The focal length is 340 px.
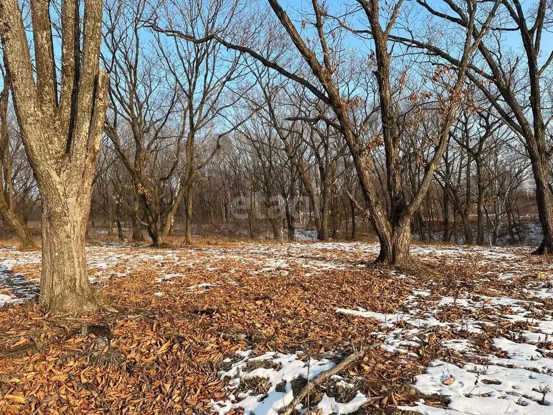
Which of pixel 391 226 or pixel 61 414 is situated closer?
pixel 61 414

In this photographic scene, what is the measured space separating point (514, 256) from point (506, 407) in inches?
327

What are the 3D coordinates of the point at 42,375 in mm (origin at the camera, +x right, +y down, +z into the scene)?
(-2111, 1512, 3076)

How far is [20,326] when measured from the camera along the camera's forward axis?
3.79 meters

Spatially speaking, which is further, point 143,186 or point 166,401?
point 143,186

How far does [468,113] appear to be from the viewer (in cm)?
1830

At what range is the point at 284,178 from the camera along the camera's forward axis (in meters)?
32.9

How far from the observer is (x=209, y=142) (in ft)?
85.7

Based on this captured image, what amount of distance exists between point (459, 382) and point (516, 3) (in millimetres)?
11185

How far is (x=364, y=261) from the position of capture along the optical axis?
8516mm

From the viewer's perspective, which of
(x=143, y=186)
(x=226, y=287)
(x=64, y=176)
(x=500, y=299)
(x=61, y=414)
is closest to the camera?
(x=61, y=414)

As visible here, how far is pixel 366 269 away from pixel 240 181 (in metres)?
29.3

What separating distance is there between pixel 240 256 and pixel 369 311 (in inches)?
224

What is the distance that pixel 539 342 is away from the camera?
356 cm

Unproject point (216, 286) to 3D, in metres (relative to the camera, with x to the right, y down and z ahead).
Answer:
(-1.09, 1.44, 6.23)

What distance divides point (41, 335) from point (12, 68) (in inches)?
123

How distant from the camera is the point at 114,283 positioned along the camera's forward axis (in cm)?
629

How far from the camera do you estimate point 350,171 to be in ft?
79.6

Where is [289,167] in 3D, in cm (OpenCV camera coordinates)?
(88, -263, 2264)

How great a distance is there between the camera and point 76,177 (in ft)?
14.2

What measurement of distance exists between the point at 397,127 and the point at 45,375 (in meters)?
9.38

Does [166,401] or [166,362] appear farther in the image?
[166,362]

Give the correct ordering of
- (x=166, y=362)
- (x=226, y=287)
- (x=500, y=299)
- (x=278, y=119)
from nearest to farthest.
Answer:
1. (x=166, y=362)
2. (x=500, y=299)
3. (x=226, y=287)
4. (x=278, y=119)
